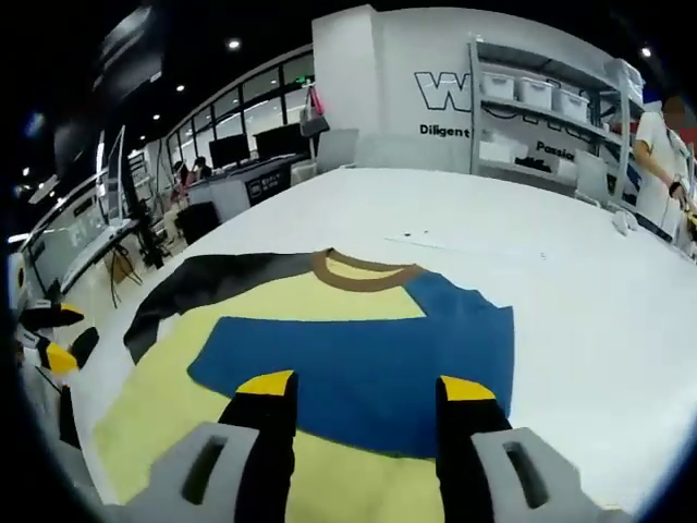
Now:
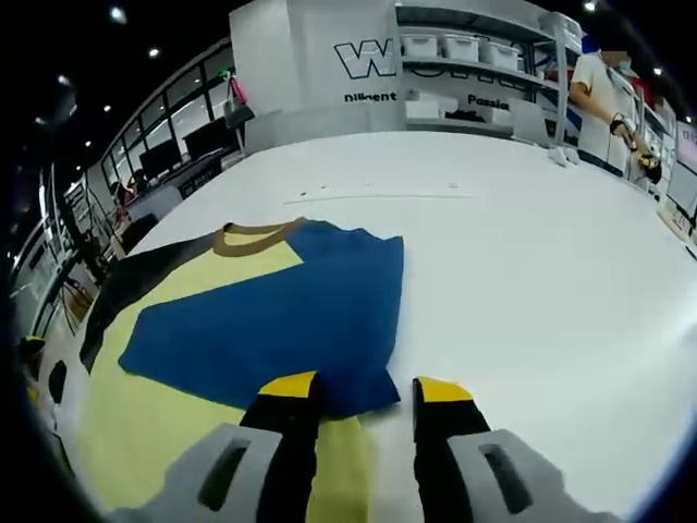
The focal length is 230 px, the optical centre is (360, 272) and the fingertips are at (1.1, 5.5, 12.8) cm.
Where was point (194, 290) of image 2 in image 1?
[291, 315]
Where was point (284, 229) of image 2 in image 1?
[400, 273]
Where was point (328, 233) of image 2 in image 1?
[445, 289]
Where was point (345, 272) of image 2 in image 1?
[468, 335]
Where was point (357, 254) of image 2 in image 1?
[475, 319]
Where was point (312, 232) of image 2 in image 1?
[429, 284]
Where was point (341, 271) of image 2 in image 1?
[464, 333]
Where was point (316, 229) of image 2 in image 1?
[433, 281]
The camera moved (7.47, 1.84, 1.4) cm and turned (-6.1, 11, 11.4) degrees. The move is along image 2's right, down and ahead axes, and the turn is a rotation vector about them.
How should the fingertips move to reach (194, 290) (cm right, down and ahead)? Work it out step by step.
Match in image 1: (291, 315)
Lens distortion: too large to triangulate
Estimated depth ~ 19.9 cm
Right of the camera ~ -17.8 cm
Down from the camera ~ 1.9 cm
From the fingertips = (right, down, depth) - fingertips = (-17.8, 1.9, 19.9) - (1.1, 5.5, 12.8) = (-18.9, -3.6, 7.1) cm
Between the fingers? no
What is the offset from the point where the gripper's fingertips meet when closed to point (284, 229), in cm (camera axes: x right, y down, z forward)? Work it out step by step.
Match in image 1: (400, 273)
Lens distortion: small
Corrected for the turn = (400, 273) rotated by (6.1, -11, -11.4) degrees = (353, 245)
Shift in x = 353 - 284 = 69 px
Pixels from centre = 353 - 360 = -7 px
Depth = (focal length * move right - pixels from centre * move ahead) / shift = (230 * 7.47 - (-7) * 1.4) / 69 = (1718.1 - (-9.8)) / 69 = 1727.9 / 69 = 25.0 cm
Right of the camera ~ -8.7 cm
Down from the camera ~ -5.0 cm
From the fingertips = (right, down, depth) - fingertips = (-8.7, -5.0, 25.0) - (1.1, 5.5, 12.8) = (-9.8, -10.5, 12.2) cm
Between the fingers? no
